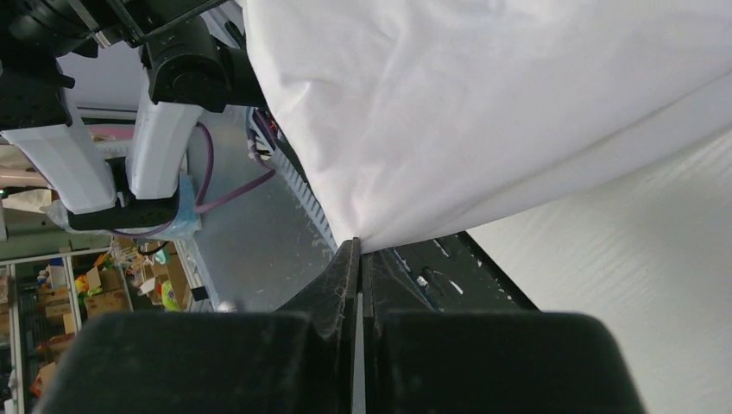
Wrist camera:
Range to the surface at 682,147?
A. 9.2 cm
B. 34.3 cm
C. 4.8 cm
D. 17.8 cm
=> D. 17.8 cm
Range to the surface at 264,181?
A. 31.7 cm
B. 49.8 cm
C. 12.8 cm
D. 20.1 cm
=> B. 49.8 cm
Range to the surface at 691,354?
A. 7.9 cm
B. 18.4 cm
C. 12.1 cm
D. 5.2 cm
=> B. 18.4 cm
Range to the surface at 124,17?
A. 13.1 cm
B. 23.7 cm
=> B. 23.7 cm
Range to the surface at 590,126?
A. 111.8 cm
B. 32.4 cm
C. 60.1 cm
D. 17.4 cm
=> D. 17.4 cm
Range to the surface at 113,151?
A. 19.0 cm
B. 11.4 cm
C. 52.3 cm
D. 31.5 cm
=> C. 52.3 cm
